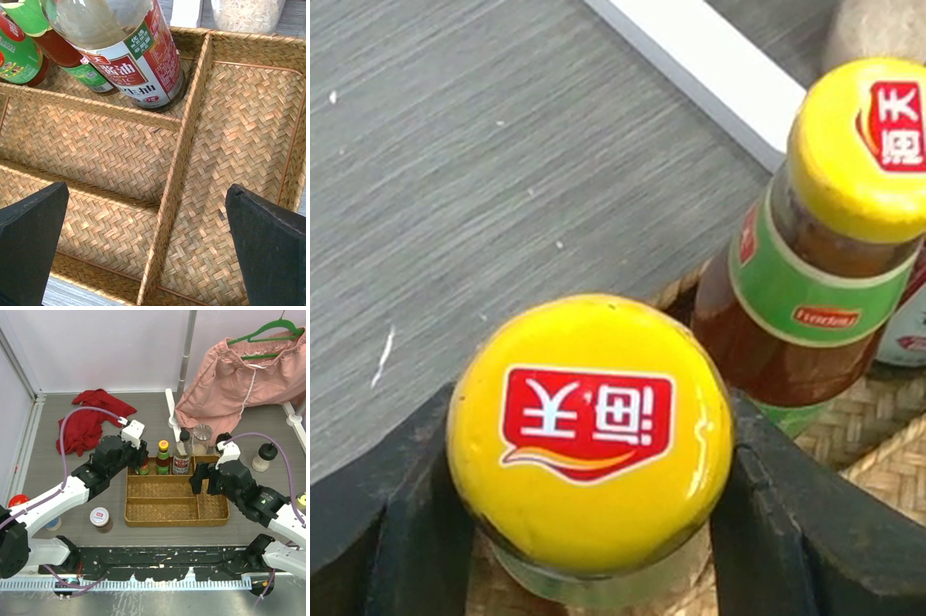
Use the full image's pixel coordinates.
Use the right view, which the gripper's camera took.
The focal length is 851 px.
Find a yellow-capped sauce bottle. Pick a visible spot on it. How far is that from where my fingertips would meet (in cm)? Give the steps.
Where the fingertips would meet: at (590, 407), depth: about 14.9 cm
Yellow-capped sauce bottle: at (589, 424), depth: about 10.7 cm
Forward = object depth - fingertip depth = 10.7 - 14.9 = -4.2 cm
Right of the fingertips: about 0.1 cm
Down from the fingertips: about -0.3 cm
Distance = sqrt(forward^2 + right^2 + down^2) = sqrt((-4.2)^2 + 0.1^2 + (-0.3)^2) = 4.2 cm
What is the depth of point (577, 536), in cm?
10.5
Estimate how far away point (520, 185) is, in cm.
35.8
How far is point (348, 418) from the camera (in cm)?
32.6
